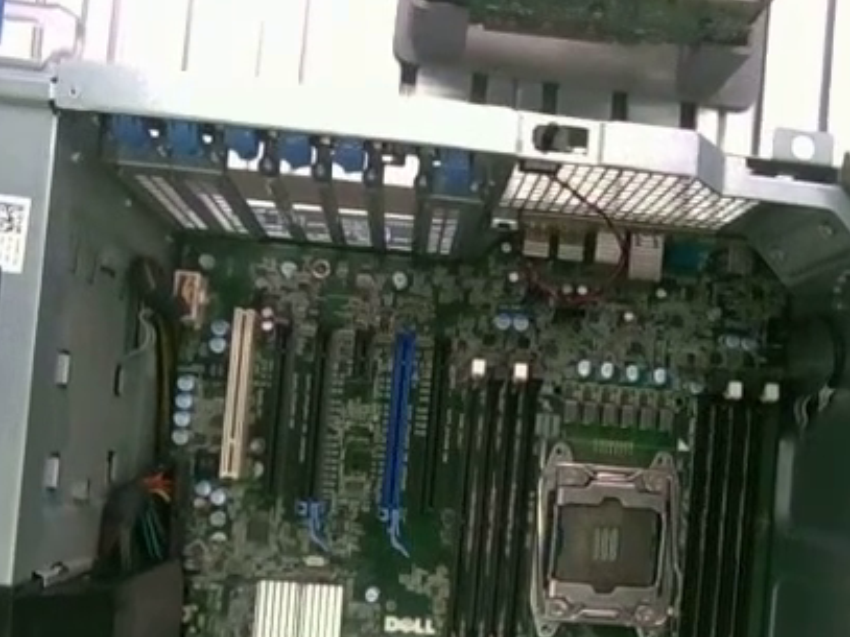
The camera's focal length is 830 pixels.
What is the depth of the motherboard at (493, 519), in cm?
43.9
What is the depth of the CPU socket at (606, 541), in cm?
44.2
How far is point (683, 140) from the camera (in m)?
0.292
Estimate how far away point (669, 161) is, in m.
0.293
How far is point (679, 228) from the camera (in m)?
0.410
